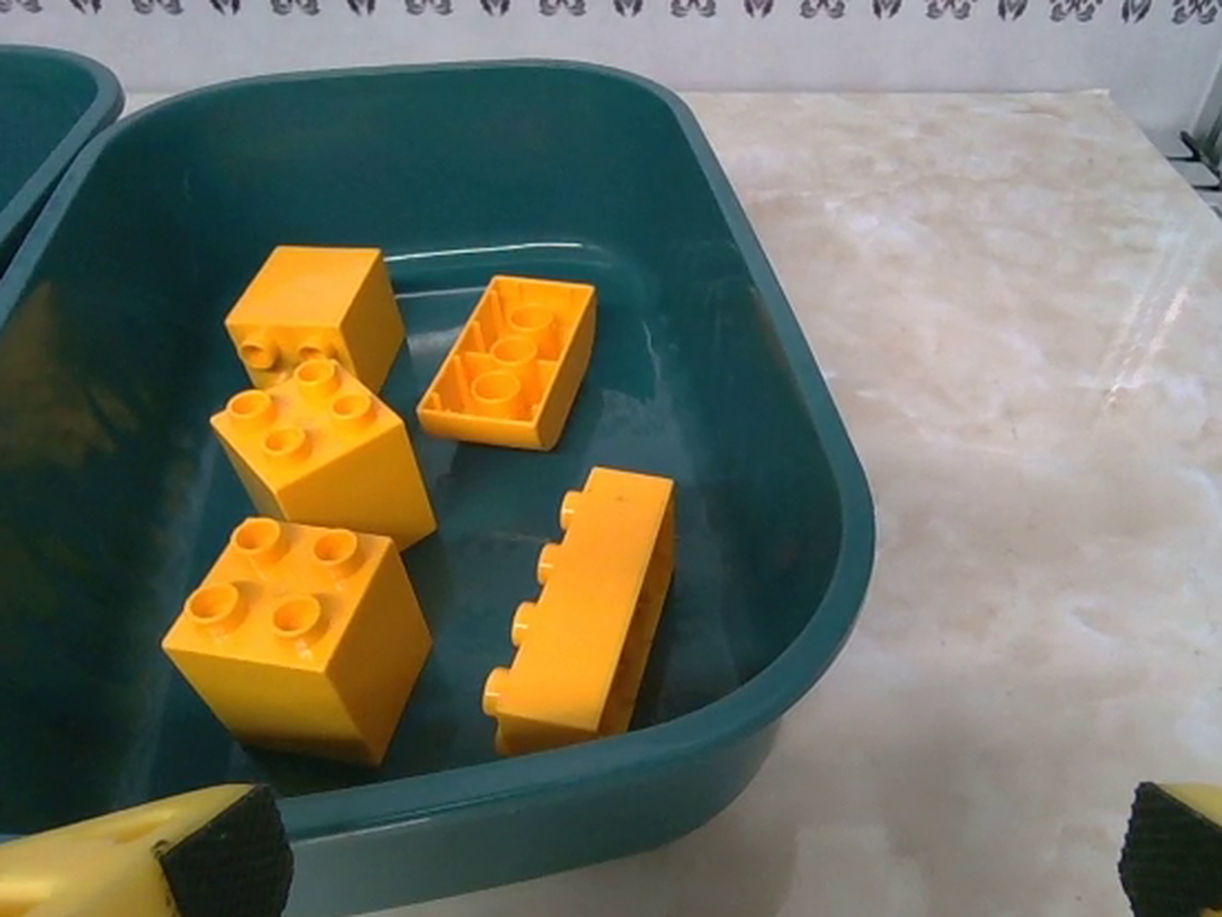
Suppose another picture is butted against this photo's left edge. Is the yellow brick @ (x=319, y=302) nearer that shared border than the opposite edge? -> yes
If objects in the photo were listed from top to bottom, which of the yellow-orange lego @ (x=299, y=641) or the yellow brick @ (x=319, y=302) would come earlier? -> the yellow brick
